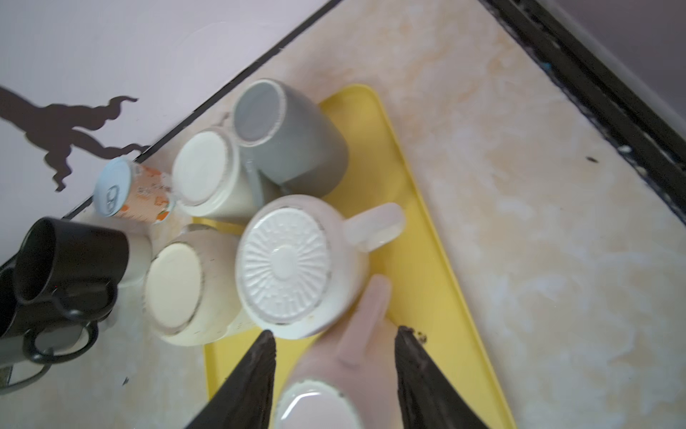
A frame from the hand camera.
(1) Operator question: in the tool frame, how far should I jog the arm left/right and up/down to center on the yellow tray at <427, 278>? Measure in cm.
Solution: right: 8.3 and down: 5.9
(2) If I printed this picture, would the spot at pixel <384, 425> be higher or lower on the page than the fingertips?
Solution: lower
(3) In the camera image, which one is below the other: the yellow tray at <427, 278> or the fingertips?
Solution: the fingertips
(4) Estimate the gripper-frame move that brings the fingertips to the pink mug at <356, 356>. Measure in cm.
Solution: right: 1.5, down: 4.6 and forward: 2.3
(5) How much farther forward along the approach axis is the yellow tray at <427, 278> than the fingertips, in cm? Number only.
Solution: 9.5
